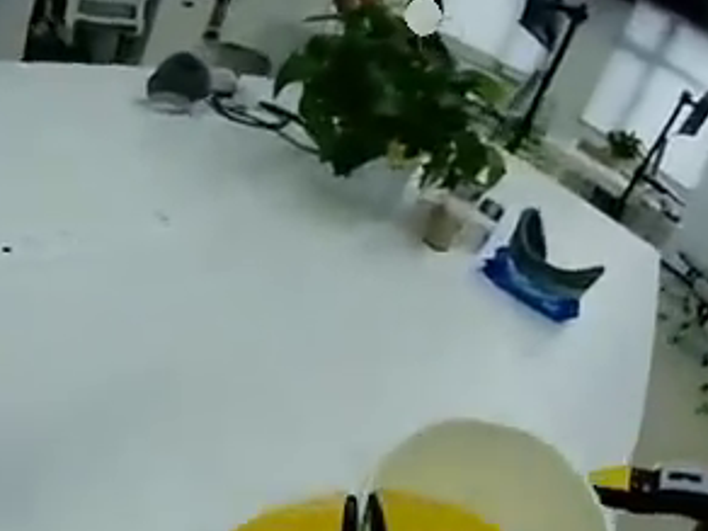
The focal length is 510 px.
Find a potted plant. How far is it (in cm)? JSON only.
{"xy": [389, 100], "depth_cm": 69.0}
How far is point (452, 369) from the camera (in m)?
0.556
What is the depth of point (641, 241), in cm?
169.0
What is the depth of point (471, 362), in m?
0.585
